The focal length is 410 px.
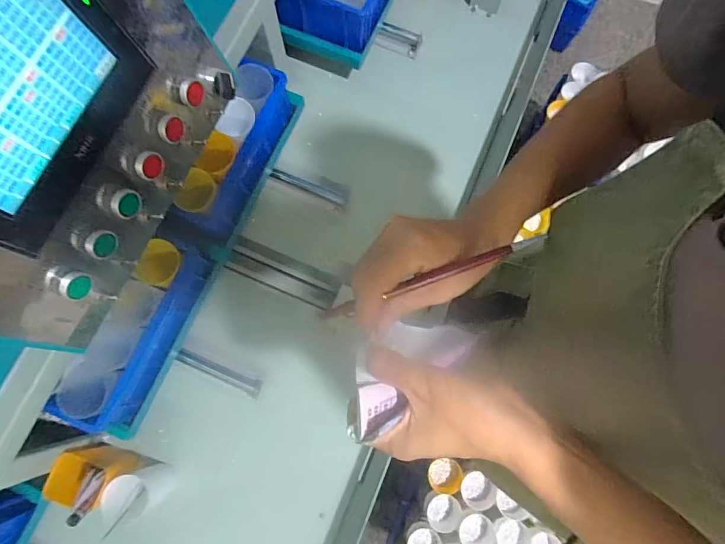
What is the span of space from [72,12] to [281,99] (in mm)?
387

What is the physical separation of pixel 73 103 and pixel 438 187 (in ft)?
1.875

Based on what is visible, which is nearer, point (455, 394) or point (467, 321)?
point (455, 394)

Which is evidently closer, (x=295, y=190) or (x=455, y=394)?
(x=455, y=394)

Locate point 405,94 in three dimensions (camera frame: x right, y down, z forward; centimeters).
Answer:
(8.4, -35.1, 80.9)

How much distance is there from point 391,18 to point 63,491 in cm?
94.2

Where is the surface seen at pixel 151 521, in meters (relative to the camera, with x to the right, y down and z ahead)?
(-0.323, 0.383, 0.630)

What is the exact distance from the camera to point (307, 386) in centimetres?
70.6

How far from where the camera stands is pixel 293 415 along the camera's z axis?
691 millimetres

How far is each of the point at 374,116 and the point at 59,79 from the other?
57.2cm

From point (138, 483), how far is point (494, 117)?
2.768 feet

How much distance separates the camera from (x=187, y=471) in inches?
25.85

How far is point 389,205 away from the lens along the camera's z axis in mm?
747

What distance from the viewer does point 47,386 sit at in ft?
1.696

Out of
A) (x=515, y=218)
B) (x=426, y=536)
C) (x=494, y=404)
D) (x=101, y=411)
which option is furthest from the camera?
(x=426, y=536)

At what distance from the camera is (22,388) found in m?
0.498

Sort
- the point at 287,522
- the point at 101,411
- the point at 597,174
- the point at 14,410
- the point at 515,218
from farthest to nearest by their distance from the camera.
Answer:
the point at 287,522
the point at 101,411
the point at 14,410
the point at 597,174
the point at 515,218

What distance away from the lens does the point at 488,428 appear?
256 mm

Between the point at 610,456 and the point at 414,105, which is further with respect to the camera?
the point at 414,105

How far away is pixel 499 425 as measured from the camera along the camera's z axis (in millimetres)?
257

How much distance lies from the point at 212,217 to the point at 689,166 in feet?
1.871

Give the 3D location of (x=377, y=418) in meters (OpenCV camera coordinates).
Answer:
(0.010, 0.100, 0.281)

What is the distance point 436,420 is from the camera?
0.860 feet
